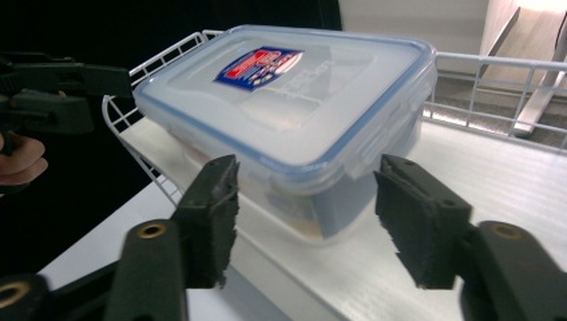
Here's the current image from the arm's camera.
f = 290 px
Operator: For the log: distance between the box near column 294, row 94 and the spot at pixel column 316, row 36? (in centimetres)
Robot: 7.8 centimetres
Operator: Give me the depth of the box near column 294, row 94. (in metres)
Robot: 0.165 metres
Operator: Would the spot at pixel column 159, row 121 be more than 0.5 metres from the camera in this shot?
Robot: no
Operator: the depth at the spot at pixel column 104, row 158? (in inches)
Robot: 45.3 inches
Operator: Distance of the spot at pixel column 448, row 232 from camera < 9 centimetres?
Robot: yes
